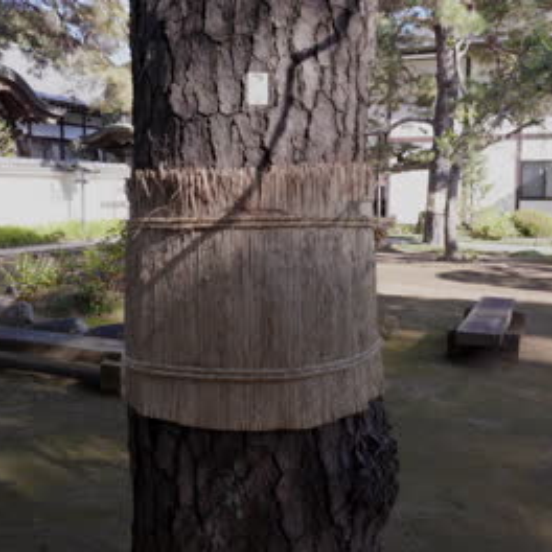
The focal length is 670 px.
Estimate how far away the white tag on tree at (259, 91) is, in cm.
140.6
